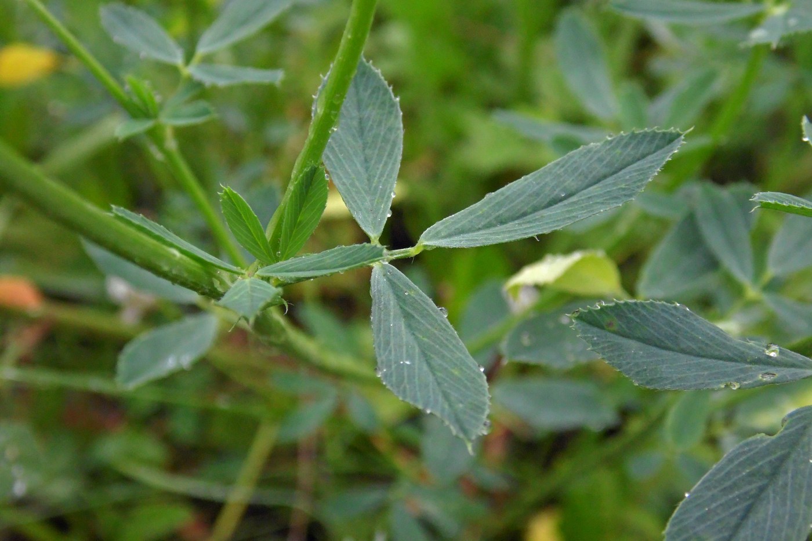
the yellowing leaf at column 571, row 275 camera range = 12.0 centimeters
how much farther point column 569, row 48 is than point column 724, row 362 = 6.6 centimeters
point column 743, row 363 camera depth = 8.9 centimeters
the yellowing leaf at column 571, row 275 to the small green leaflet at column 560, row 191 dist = 2.9 centimeters
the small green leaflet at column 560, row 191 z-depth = 9.2 centimeters
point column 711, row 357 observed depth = 9.0 centimeters
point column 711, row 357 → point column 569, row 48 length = 7.9 centimeters
